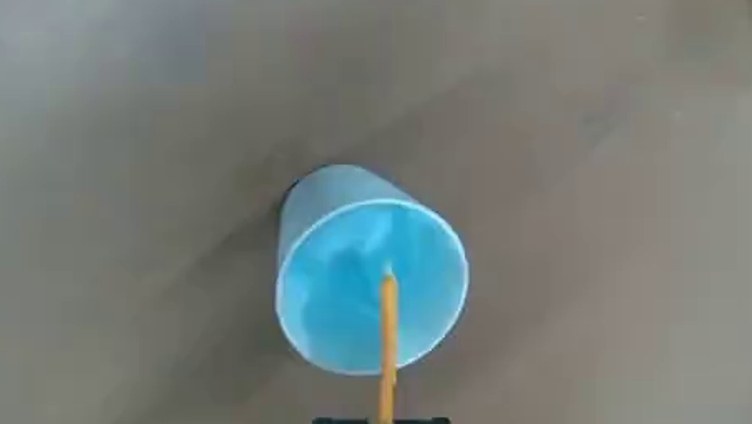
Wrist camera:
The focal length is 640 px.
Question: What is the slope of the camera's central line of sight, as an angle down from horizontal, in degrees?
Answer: 66°

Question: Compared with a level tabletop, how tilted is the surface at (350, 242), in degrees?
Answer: 10°

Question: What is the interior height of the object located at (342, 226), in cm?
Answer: 7.6 cm

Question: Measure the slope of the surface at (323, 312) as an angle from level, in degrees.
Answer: 82°

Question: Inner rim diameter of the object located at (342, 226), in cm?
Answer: 6.9 cm

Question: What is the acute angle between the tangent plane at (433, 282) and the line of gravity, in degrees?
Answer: 6°

